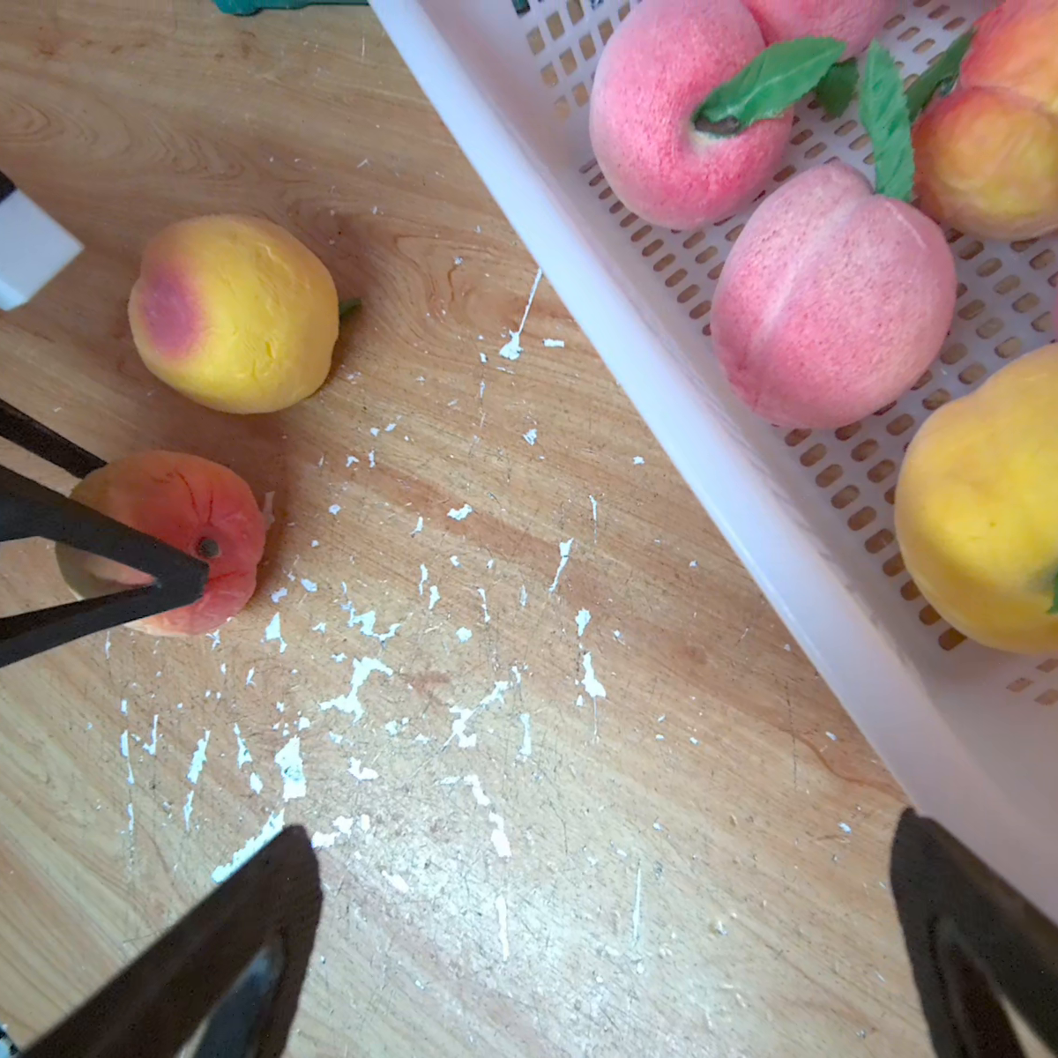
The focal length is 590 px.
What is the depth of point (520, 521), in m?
0.258
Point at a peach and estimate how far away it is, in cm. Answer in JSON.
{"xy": [833, 299], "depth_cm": 17.2}
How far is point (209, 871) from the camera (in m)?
0.250
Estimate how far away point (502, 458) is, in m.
0.267
